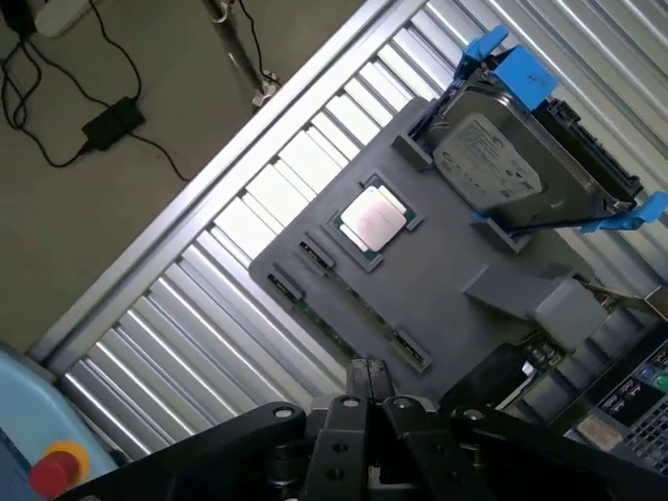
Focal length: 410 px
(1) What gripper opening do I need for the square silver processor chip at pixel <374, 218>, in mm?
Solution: 48
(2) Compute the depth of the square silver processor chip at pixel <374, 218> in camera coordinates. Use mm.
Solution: 329
